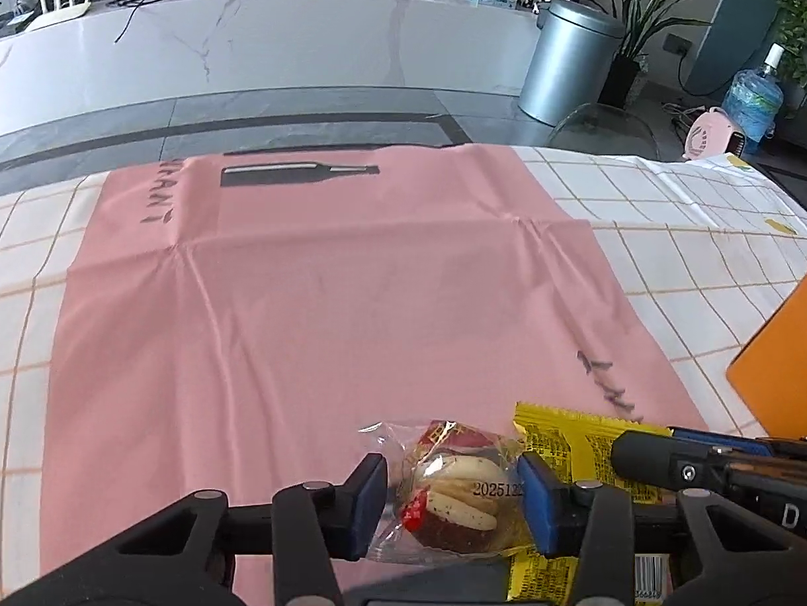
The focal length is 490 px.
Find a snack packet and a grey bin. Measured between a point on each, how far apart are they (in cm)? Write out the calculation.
Snack packet: at (456, 489), depth ~ 13.4 cm
Grey bin: at (578, 44), depth ~ 122.5 cm
Gap in the image plane ~ 100.3 cm
Depth gap = 122.5 - 13.4 = 109.1 cm
Straight-line distance = sqrt(gap in the image plane**2 + depth gap**2) = sqrt(100.3**2 + 109.1**2) = 148.2 cm
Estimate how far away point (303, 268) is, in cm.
22.7
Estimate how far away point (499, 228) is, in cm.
28.0
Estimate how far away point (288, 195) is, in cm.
26.2
